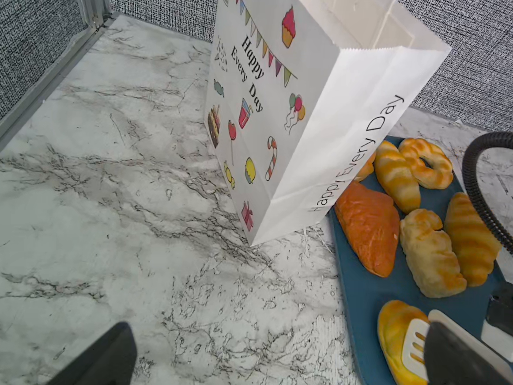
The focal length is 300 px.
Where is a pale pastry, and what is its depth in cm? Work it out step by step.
Pixel: (427, 246)
Opposite edges: (407, 263), (451, 246)
Size in the image = √((451 − 407)² + (263 − 246)²) = 47 px
True size ≈ 6.1 cm
Distance = focal length × true size ÷ size in the image = 300 × 6.1 ÷ 47 = 38.9 cm
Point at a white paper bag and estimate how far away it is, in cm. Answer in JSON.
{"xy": [312, 92], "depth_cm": 21.1}
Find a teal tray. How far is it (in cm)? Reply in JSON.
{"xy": [368, 291], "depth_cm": 38.7}
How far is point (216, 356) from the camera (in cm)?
30.8
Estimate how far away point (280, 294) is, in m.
0.360
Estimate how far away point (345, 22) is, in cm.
31.9
